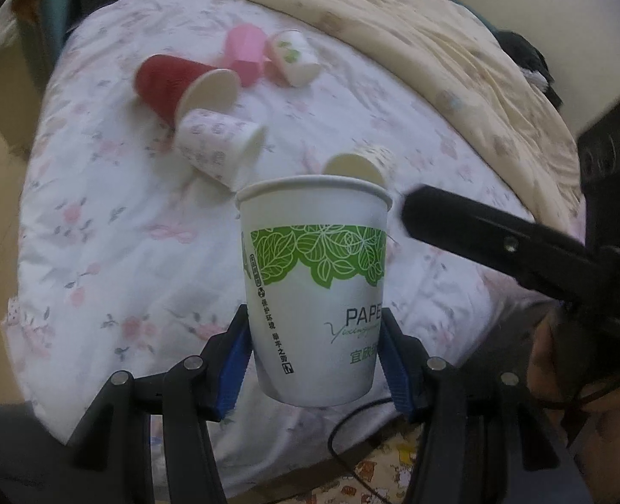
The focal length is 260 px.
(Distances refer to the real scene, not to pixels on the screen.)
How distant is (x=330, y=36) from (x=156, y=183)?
0.465 m

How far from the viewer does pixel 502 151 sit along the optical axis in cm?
39.1

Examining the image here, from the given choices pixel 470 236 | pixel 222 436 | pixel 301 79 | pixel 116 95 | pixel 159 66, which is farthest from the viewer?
pixel 301 79

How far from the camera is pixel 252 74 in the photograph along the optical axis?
0.938 feet

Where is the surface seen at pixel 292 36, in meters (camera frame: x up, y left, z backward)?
(0.319, 0.027, -0.294)

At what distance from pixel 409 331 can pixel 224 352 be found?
0.715 ft

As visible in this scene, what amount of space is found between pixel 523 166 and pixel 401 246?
378mm

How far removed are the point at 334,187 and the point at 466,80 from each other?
2.168 ft

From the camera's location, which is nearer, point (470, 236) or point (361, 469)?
point (470, 236)

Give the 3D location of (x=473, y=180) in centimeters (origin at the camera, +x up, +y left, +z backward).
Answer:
(12.3, -28.3, -38.0)

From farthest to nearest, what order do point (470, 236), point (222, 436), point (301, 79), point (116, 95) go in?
point (301, 79), point (116, 95), point (222, 436), point (470, 236)

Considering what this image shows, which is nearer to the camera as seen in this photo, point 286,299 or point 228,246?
point 286,299

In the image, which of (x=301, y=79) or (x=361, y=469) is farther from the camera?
(x=301, y=79)

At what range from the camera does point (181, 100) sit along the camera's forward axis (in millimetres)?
189

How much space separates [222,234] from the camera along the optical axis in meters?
0.234

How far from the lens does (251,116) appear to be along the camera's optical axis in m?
0.290

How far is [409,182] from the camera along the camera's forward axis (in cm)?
33.6

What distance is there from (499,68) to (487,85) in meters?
0.128

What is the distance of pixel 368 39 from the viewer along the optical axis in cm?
38.4

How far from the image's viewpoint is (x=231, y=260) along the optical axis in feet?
0.749

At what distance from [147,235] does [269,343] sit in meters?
0.181

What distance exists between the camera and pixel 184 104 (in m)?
0.192

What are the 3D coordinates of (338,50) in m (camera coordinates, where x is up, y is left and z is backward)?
(0.383, -0.053, -0.393)
